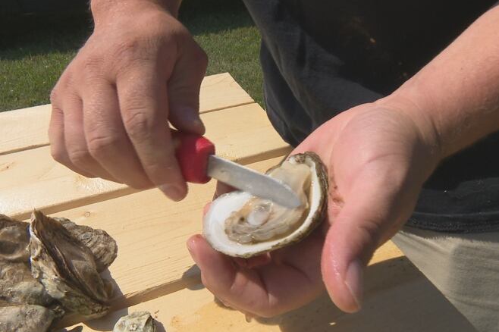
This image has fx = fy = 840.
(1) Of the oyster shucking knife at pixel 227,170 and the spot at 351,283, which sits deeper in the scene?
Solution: oyster shucking knife at pixel 227,170
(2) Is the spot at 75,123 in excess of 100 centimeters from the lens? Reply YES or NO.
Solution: NO
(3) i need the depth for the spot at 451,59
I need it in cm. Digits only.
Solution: 52.0
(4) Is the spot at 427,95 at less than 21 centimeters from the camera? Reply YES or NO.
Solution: NO
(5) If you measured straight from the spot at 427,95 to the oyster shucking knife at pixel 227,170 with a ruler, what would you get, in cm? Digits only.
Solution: 14.4
